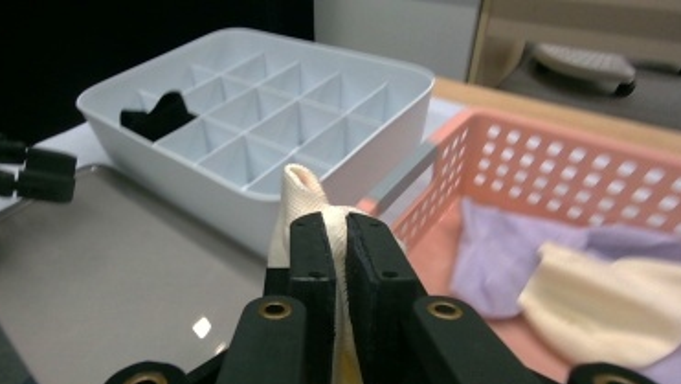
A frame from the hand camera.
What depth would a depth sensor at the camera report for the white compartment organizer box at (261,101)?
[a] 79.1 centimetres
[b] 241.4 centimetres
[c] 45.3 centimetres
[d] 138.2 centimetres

c

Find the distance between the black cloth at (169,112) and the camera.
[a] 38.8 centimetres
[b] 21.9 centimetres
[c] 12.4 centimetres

a

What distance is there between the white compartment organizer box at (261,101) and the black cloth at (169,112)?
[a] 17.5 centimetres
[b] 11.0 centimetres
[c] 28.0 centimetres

b

